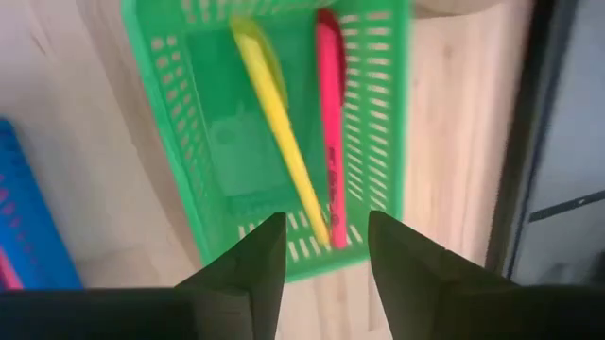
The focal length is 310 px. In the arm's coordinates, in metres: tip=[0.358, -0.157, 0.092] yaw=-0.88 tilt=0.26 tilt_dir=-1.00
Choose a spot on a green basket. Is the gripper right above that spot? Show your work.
Green basket: at (198, 142)
Where the gripper would land: (284, 156)
Error right in the image: about -0.047 m
Error up in the image: about 0.011 m
Image right, in the arm's axes = (cos(yaw), sin(yaw)) = (cos(-0.88), sin(-0.88)) = (0.637, -0.771)
Image up, in the arm's axes = (-sin(yaw), cos(yaw)) = (0.771, 0.637)
Move = error right * image right + error up * image up = -0.047 * (0.637, -0.771) + 0.011 * (0.771, 0.637) = (-0.021, 0.043) m
Target = tip + move = (0.358, -0.157) + (-0.021, 0.043) = (0.337, -0.114) m
Distance to move = sqrt((-0.021)^2 + 0.043^2) = 0.048 m
Lined up (within 0.02 m)? 0.048 >= 0.02, so no
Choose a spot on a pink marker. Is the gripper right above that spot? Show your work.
Pink marker: at (330, 112)
Where the gripper would land: (284, 156)
Error right in the image: about 0.027 m
Error up in the image: about 0.023 m
Image right, in the arm's axes = (cos(yaw), sin(yaw)) = (cos(-0.88), sin(-0.88)) = (0.637, -0.771)
Image up, in the arm's axes = (-sin(yaw), cos(yaw)) = (0.771, 0.637)
Move = error right * image right + error up * image up = 0.027 * (0.637, -0.771) + 0.023 * (0.771, 0.637) = (0.035, -0.006) m
Target = tip + move = (0.358, -0.157) + (0.035, -0.006) = (0.393, -0.163) m
Distance to move = sqrt(0.035^2 + (-0.006)^2) = 0.036 m
Lined up (within 0.02 m)? 0.036 >= 0.02, so no
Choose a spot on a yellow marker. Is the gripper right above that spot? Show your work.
Yellow marker: at (274, 123)
Where the gripper would land: (284, 156)
Error right in the image: about -0.005 m
Error up in the image: about 0.018 m
Image right, in the arm's axes = (cos(yaw), sin(yaw)) = (cos(-0.88), sin(-0.88)) = (0.637, -0.771)
Image up, in the arm's axes = (-sin(yaw), cos(yaw)) = (0.771, 0.637)
Move = error right * image right + error up * image up = -0.005 * (0.637, -0.771) + 0.018 * (0.771, 0.637) = (0.011, 0.015) m
Target = tip + move = (0.358, -0.157) + (0.011, 0.015) = (0.369, -0.142) m
Distance to move = sqrt(0.011^2 + 0.015^2) = 0.019 m
Lined up (within 0.02 m)? 0.019 < 0.02, so yes
